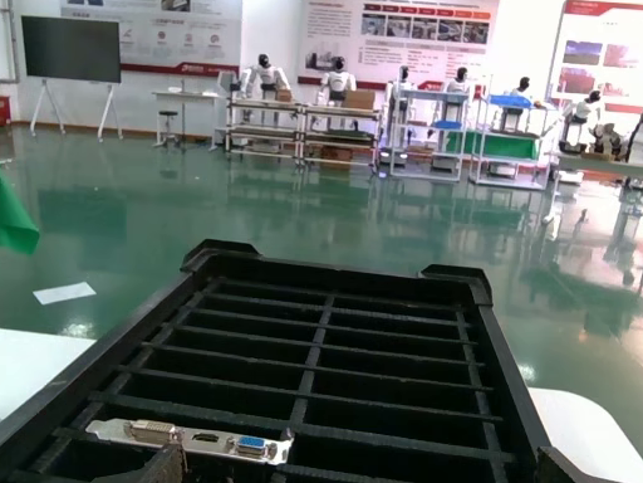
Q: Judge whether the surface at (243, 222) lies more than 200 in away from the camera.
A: No
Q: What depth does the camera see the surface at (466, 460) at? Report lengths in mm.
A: 321 mm
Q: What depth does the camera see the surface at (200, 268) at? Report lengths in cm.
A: 55.3 cm
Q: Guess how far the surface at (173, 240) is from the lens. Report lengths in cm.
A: 339.2 cm
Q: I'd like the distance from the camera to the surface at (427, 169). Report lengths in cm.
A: 623.4 cm
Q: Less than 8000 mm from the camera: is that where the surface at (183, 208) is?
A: Yes
